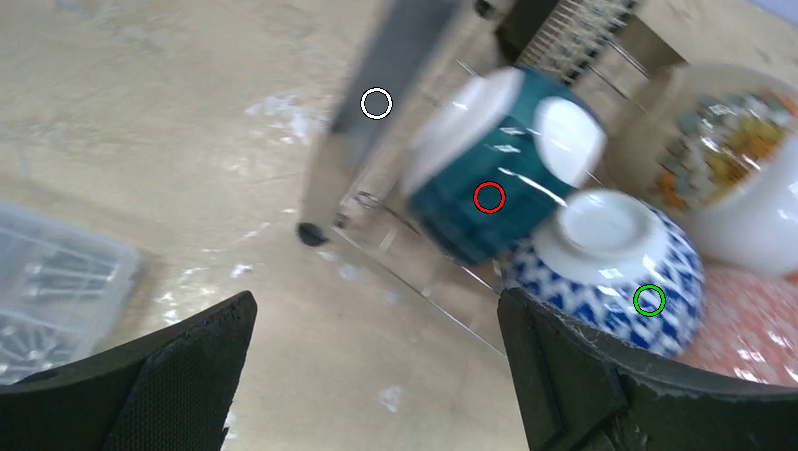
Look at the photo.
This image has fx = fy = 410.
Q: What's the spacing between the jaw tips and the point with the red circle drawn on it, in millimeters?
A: 68 mm
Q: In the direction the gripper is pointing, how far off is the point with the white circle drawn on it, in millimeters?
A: 37 mm
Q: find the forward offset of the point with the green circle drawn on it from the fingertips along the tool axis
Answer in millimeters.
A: 26 mm
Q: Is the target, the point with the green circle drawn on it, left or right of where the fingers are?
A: right
